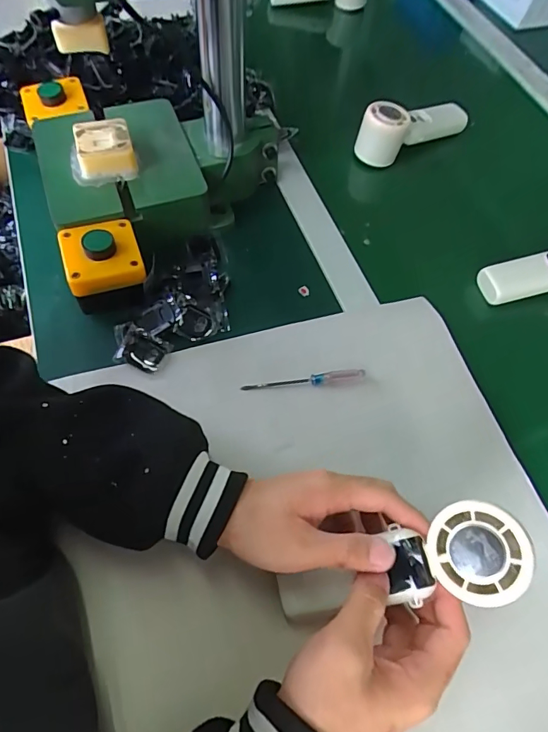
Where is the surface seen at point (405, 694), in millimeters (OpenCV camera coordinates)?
(70, 175, 239)

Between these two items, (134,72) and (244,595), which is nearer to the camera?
(244,595)

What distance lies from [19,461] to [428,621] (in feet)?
0.907

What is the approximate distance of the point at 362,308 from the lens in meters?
0.460

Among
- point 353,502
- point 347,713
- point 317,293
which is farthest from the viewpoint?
point 317,293

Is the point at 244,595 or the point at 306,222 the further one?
the point at 306,222

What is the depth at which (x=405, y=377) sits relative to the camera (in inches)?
16.45

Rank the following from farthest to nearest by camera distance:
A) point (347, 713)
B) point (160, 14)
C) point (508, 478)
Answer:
point (160, 14)
point (508, 478)
point (347, 713)

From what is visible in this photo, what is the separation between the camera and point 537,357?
500mm

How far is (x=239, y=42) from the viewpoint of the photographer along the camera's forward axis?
40.3 cm

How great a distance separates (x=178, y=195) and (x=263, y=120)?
0.150 meters

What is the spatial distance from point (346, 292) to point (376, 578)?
0.932 ft

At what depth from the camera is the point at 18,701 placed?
0.645ft

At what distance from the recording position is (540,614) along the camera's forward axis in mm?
334

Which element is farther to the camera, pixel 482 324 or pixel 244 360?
pixel 482 324

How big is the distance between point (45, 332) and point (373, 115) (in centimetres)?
44.9

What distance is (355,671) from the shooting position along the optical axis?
0.771 ft

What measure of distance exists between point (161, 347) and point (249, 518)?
19.9cm

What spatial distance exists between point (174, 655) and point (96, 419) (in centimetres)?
16.7

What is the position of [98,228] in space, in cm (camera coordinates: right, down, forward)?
(-16.3, -12.7, 41.6)

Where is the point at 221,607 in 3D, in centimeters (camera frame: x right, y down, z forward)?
(-3.7, 17.1, 31.8)

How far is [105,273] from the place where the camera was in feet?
1.318

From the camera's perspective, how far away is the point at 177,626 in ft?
1.016
